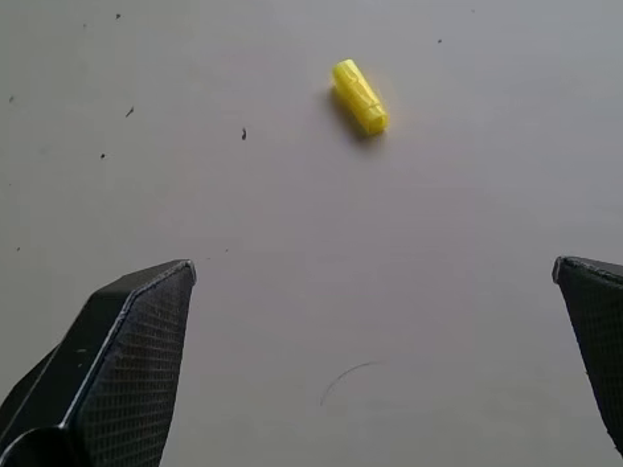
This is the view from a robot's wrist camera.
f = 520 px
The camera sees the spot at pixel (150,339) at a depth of 77 mm.
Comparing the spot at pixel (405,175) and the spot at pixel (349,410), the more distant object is the spot at pixel (405,175).
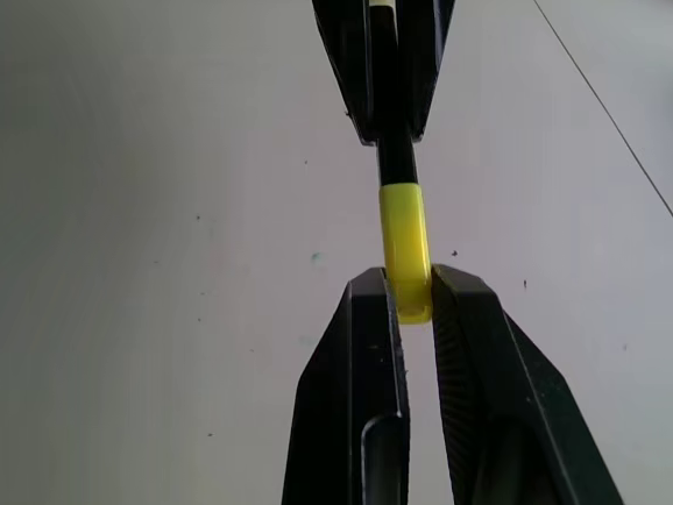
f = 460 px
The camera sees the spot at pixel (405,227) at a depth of 99 mm.
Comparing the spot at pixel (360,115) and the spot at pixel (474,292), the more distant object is the spot at pixel (360,115).
